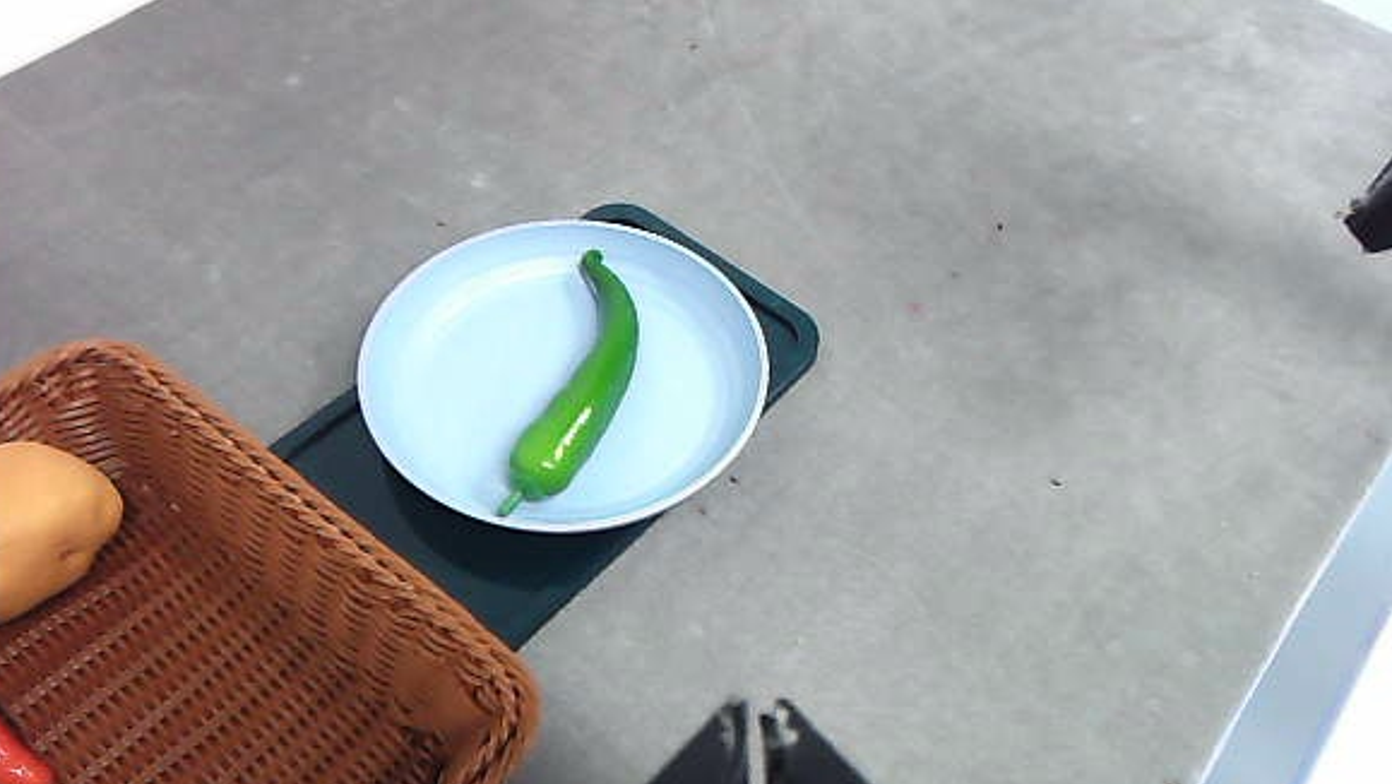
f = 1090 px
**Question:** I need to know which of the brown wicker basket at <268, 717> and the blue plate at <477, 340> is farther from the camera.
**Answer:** blue plate

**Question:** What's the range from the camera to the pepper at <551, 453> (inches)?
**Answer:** 20.2

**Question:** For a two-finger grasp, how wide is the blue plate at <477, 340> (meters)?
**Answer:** 0.201

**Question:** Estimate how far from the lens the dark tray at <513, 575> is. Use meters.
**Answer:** 0.504

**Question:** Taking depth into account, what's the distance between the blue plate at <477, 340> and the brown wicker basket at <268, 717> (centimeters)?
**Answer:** 22.4

